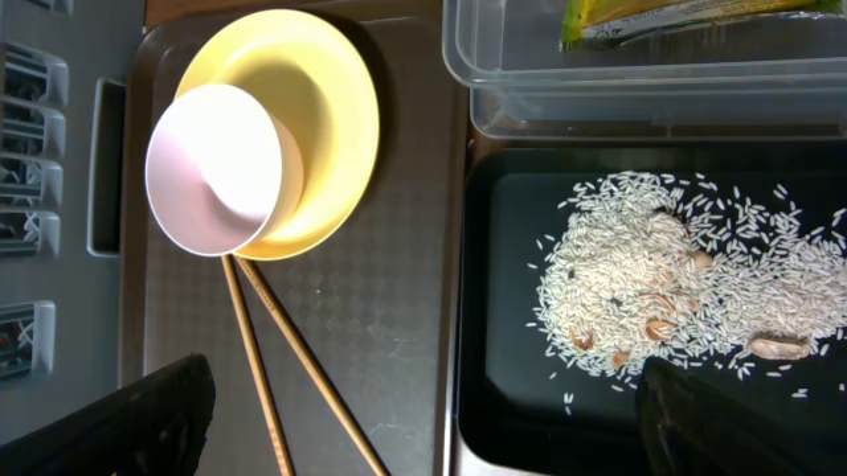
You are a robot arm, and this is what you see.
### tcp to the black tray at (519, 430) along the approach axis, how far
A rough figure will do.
5 inches.

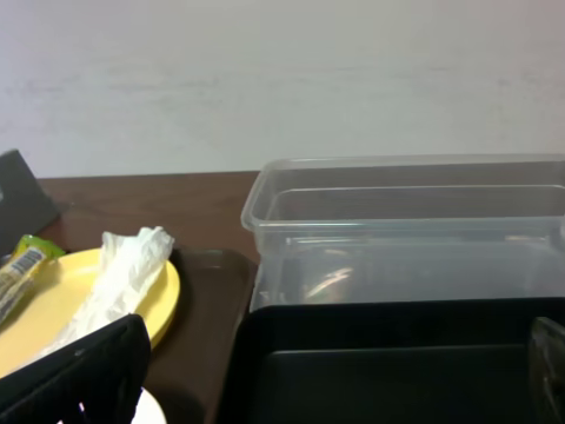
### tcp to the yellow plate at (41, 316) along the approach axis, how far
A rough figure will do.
8 inches.

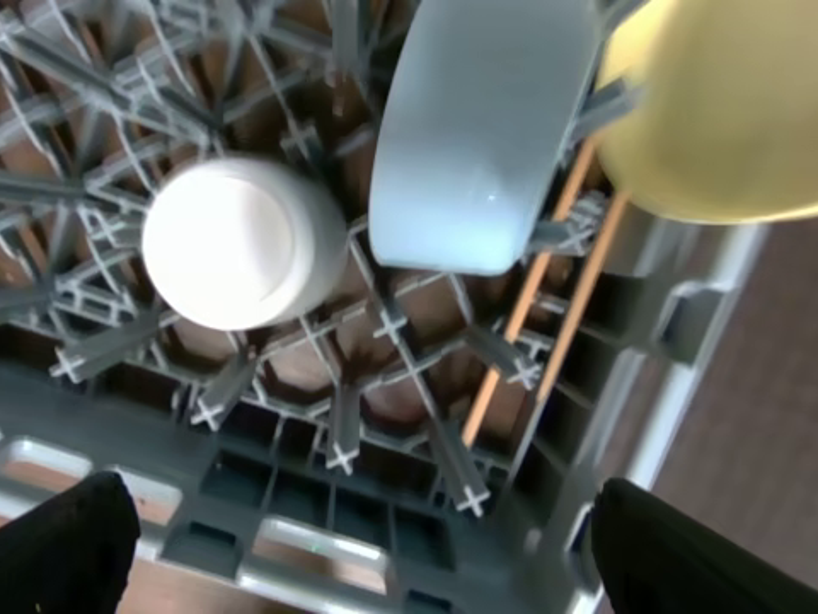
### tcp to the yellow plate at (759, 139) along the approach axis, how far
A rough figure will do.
5 inches.

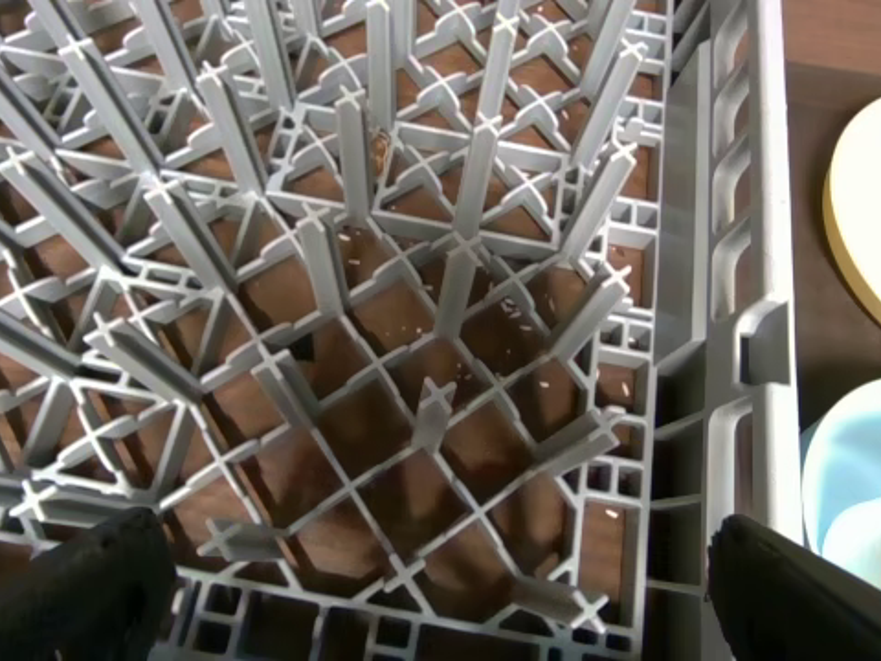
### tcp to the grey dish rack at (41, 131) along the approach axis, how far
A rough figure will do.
9 inches.

